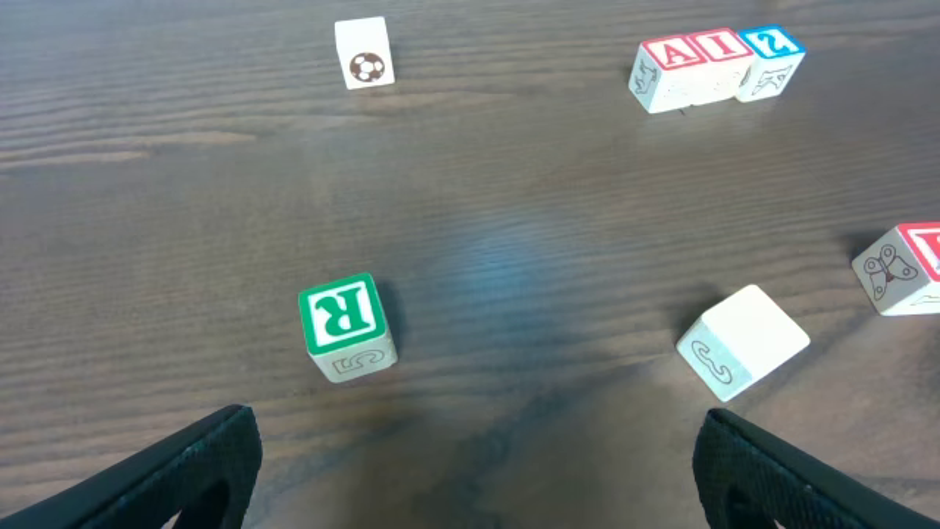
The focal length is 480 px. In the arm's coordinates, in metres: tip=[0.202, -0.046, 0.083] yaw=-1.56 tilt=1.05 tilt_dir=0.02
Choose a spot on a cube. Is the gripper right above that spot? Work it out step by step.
Cube: at (896, 266)
Going straight down, the gripper lands at: (471, 503)
Gap right in the picture ≈ 0.184 m
Gap up in the picture ≈ 0.091 m
Picture right, in the arm's axes = (cos(yaw), sin(yaw)) = (cos(-1.56), sin(-1.56)) = (0.011, -1.000)
Picture up, in the arm's axes = (-sin(yaw), cos(yaw)) = (1.000, 0.011)
Move = gap right * picture right + gap up * picture up = 0.184 * (0.011, -1.000) + 0.091 * (1.000, 0.011) = (0.093, -0.183) m
New position = tip + move = (0.202, -0.046) + (0.093, -0.183) = (0.295, -0.229) m
Distance to move = sqrt(0.093^2 + (-0.183)^2) = 0.205 m
Lined up (within 0.02 m)? 0.205 >= 0.02, so no
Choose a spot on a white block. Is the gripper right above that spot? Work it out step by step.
White block: at (363, 50)
Going straight down, the gripper lands at: (471, 503)
Gap right in the picture ≈ -0.067 m
Gap up in the picture ≈ 0.237 m
Picture right, in the arm's axes = (cos(yaw), sin(yaw)) = (cos(-1.56), sin(-1.56)) = (0.011, -1.000)
Picture up, in the arm's axes = (-sin(yaw), cos(yaw)) = (1.000, 0.011)
Move = gap right * picture right + gap up * picture up = -0.067 * (0.011, -1.000) + 0.237 * (1.000, 0.011) = (0.236, 0.070) m
New position = tip + move = (0.202, -0.046) + (0.236, 0.070) = (0.438, 0.024) m
Distance to move = sqrt(0.236^2 + 0.070^2) = 0.246 m
Lined up (within 0.02 m)? 0.246 >= 0.02, so no
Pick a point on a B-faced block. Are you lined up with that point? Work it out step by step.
B-faced block: at (670, 60)
Going straight down, the gripper lands at: (471, 503)
Gap right in the picture ≈ 0.110 m
Gap up in the picture ≈ 0.224 m
Picture right, in the arm's axes = (cos(yaw), sin(yaw)) = (cos(-1.56), sin(-1.56)) = (0.011, -1.000)
Picture up, in the arm's axes = (-sin(yaw), cos(yaw)) = (1.000, 0.011)
Move = gap right * picture right + gap up * picture up = 0.110 * (0.011, -1.000) + 0.224 * (1.000, 0.011) = (0.225, -0.108) m
New position = tip + move = (0.202, -0.046) + (0.225, -0.108) = (0.427, -0.154) m
Distance to move = sqrt(0.225^2 + (-0.108)^2) = 0.250 m
Lined up (within 0.02 m)? 0.250 >= 0.02, so no
